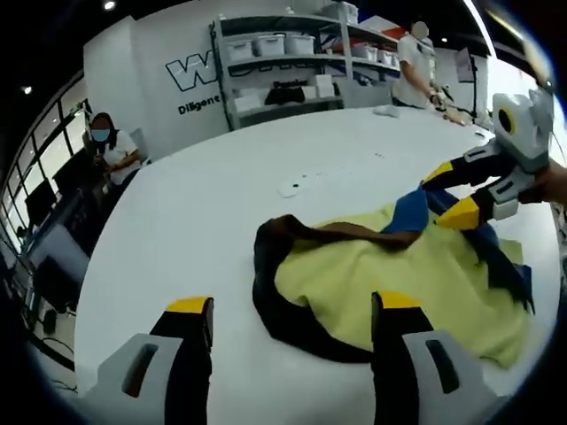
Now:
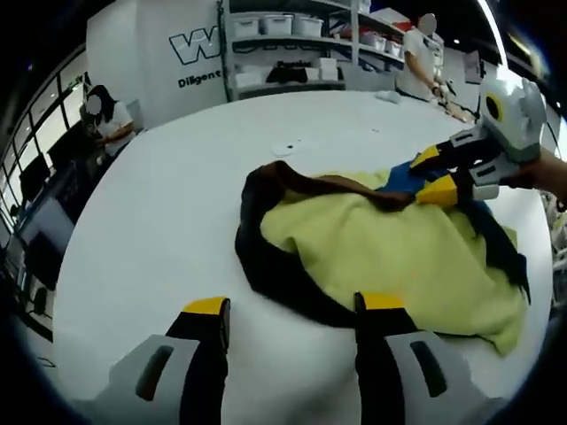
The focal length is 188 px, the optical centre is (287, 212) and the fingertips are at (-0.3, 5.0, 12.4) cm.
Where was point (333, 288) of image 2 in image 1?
[343, 332]
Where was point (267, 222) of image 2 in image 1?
[280, 276]
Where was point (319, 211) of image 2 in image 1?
[329, 262]
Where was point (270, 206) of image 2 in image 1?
[282, 258]
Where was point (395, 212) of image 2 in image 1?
[400, 252]
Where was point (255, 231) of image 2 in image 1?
[270, 286]
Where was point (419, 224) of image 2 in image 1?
[422, 261]
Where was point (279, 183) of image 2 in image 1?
[288, 233]
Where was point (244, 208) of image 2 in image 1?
[258, 261]
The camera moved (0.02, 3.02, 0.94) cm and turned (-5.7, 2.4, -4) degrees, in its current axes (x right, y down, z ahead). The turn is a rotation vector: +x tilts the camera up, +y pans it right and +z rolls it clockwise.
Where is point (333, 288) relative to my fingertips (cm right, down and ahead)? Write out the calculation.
Match in image 1: (343, 332)
Lens distortion: too large to triangulate
Depth by eye ≈ 12.0 cm
Right of the camera ≈ 3.2 cm
Down from the camera ≈ 5.3 cm
From the fingertips = (right, down, depth) − fingertips = (3.2, 5.3, 12.0) − (-0.3, 5.0, 12.4) = (3.5, 0.3, -0.4) cm
Between the fingers? maybe
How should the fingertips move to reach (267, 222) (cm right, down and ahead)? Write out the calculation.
Match in image 1: (280, 276)
Lens distortion: small
Without the rotation = (280, 276) rotated by (5.7, -2.4, 4) degrees = (269, 255)
Disparity in y = 255 − 222 = 33 px
Pixels from centre = 255 − 212 = 43 px
Depth = (focal length × move down − pixels from centre × move ahead) / disparity = (188 × 3.02 − 43 × 0.94) / 33 = (567.76 − 40.42) / 33 = 527.34 / 33 = 16.0 cm
Right of the camera = (x − centre x) × depth / focal length = (267 − 287) × 16.0 / 188 = -1.7 cm
Down from the camera = (y − centre y) × depth / focal length = (222 − 212) × 16.0 / 188 = 0.9 cm
From the fingertips = (right, down, depth) − fingertips = (-1.7, 0.9, 16.0) − (-0.3, 5.0, 12.4) = (-1.4, -4.1, 3.6) cm
Between the fingers? no
